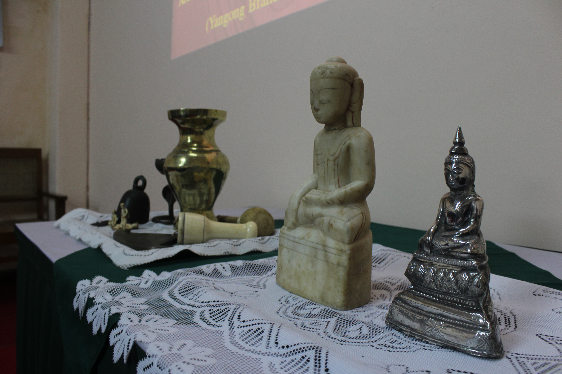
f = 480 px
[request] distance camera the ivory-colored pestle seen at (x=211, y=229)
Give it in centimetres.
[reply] 93.4 cm
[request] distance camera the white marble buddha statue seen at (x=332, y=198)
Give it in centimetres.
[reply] 67.3 cm
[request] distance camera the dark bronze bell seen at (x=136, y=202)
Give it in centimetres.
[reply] 107.9 cm
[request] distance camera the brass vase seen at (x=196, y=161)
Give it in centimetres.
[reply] 100.8 cm
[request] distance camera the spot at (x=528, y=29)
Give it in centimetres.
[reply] 98.9 cm
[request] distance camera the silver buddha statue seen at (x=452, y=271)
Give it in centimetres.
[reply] 56.2 cm
